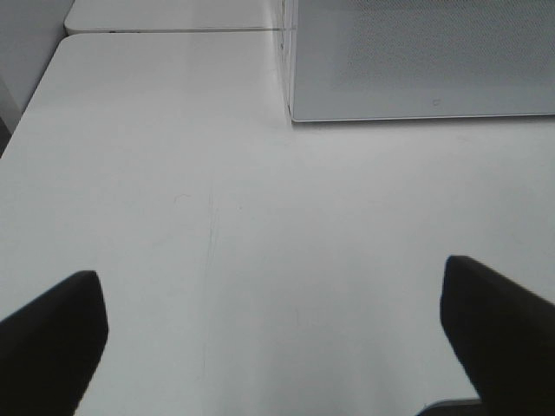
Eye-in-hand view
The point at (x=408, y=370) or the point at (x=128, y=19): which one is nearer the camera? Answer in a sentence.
The nearer to the camera, of the point at (x=408, y=370) and the point at (x=128, y=19), is the point at (x=408, y=370).

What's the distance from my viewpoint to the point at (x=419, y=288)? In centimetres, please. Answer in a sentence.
The distance from the camera to the point at (x=419, y=288) is 40.5 cm.

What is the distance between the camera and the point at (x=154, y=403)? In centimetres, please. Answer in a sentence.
From where the picture was taken, the point at (x=154, y=403) is about 34.0 cm away.

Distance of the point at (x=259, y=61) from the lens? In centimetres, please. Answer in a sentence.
The point at (x=259, y=61) lies at roughly 65.2 cm from the camera.

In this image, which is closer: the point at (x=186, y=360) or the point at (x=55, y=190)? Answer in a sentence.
The nearer to the camera, of the point at (x=186, y=360) and the point at (x=55, y=190), is the point at (x=186, y=360).

